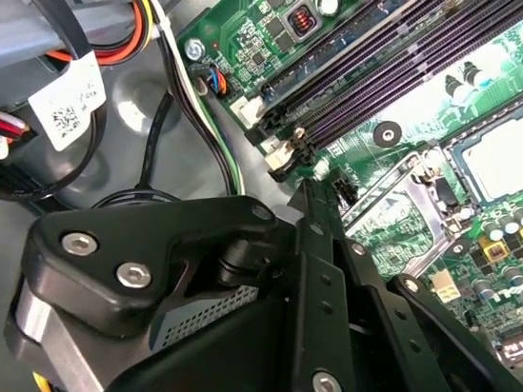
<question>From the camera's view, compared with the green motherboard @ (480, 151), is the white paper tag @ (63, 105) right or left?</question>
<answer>left</answer>
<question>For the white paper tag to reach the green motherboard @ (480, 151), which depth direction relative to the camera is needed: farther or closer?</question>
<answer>farther</answer>
